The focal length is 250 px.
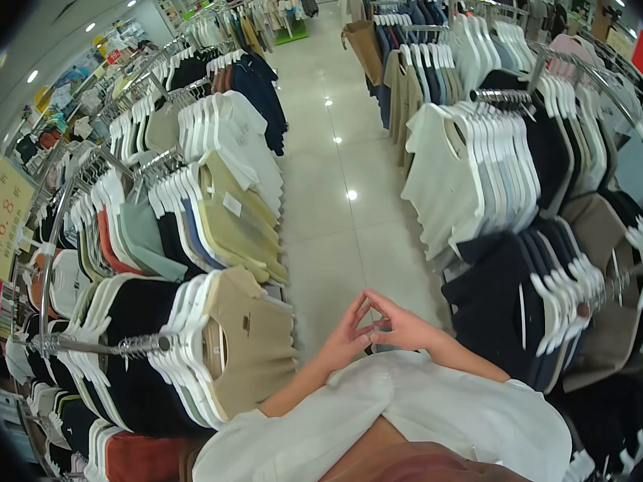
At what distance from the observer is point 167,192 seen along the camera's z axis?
2.216 ft

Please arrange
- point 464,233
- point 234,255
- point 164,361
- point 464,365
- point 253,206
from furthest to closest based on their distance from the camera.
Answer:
point 253,206 → point 234,255 → point 464,233 → point 164,361 → point 464,365

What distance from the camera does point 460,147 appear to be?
23.45 inches

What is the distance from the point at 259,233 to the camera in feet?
3.50

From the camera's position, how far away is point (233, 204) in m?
0.88

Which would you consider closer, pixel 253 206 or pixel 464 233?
pixel 464 233

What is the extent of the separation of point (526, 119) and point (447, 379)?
69.6 centimetres

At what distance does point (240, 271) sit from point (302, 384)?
17.02 inches

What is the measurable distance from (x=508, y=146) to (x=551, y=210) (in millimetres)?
225

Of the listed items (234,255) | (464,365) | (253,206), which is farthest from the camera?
(253,206)

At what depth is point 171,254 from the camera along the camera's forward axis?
705mm

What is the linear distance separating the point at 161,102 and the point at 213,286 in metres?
0.91

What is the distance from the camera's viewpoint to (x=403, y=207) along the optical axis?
1550 millimetres

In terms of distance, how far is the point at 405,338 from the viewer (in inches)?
15.68

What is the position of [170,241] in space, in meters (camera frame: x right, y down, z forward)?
(-0.489, 0.002, 0.694)

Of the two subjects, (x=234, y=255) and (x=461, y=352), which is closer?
(x=461, y=352)

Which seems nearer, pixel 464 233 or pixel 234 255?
pixel 464 233

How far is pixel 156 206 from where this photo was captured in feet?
2.24

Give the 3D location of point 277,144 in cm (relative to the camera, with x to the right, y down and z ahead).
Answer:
(-30.1, -65.4, 158.2)

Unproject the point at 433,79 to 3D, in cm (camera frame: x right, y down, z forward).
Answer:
(41.8, -62.4, 72.7)

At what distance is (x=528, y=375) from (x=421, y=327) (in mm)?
326

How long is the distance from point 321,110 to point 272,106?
29.69 inches

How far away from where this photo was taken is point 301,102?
225.3cm
